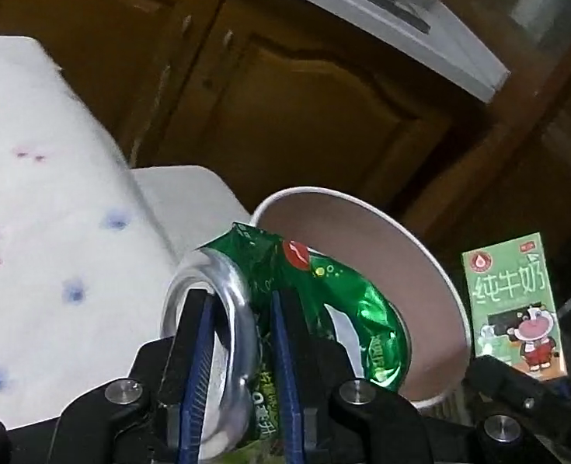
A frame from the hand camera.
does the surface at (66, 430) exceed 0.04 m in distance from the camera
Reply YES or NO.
YES.
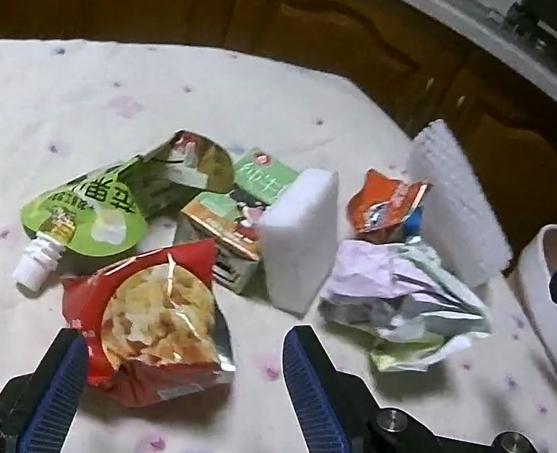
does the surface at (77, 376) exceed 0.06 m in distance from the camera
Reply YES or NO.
YES.
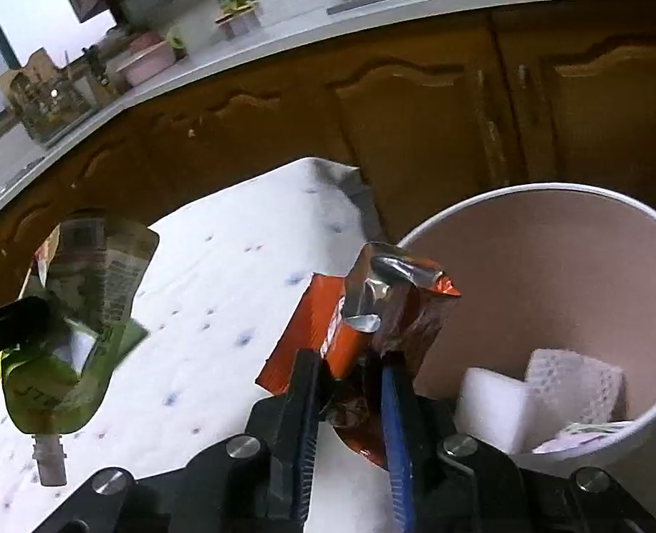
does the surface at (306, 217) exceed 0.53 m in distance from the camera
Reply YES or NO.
NO.
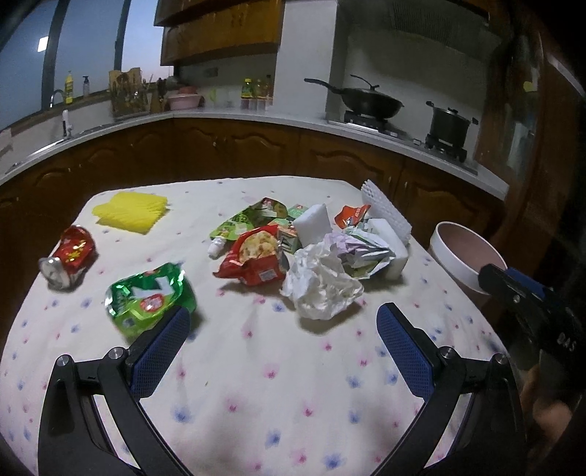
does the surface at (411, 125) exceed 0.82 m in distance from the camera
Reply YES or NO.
YES.
